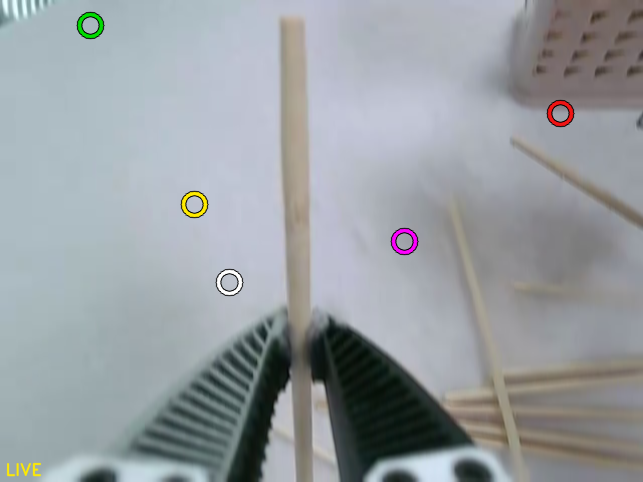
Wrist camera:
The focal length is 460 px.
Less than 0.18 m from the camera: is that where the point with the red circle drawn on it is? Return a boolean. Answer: False
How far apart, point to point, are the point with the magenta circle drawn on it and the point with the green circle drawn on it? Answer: ~0.283 m
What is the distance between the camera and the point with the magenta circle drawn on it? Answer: About 0.266 m from the camera.
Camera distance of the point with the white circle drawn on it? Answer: Around 0.288 m.
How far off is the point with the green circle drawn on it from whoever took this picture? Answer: About 0.343 m.
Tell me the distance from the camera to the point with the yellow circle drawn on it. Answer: About 0.301 m from the camera.
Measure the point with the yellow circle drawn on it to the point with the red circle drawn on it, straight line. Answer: Close to 0.226 m.
